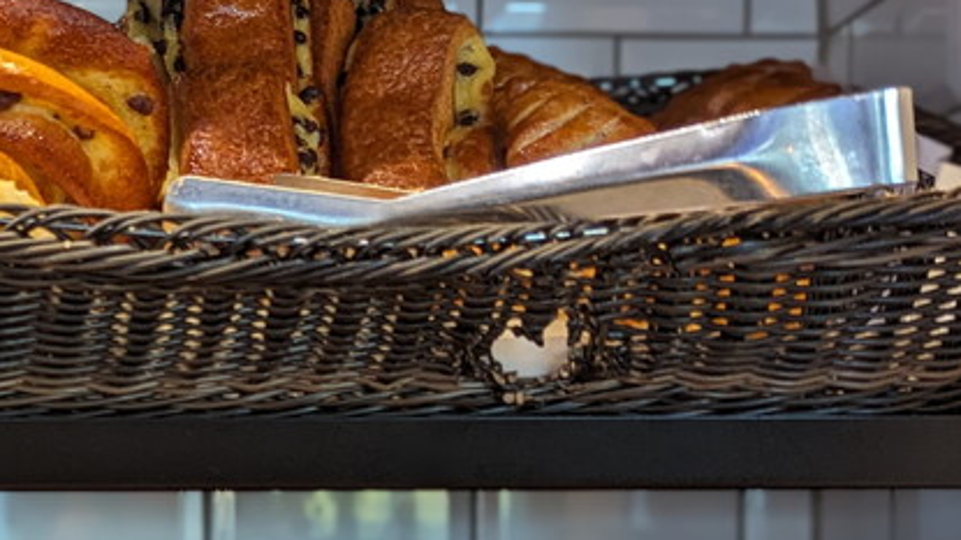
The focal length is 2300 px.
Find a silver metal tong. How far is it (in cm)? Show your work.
Location: (624, 170)
Edges: (172, 212), (915, 142)
Span in pixels = √((915 − 172)² + (212 − 142)²) = 746 px
True span ≈ 24.1 cm
Depth = focal length × true span ÷ span in pixels = 2300 × 24.1 ÷ 746 = 74.3 cm
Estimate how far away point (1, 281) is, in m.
0.727
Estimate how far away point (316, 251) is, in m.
0.725
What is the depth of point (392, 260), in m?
0.728
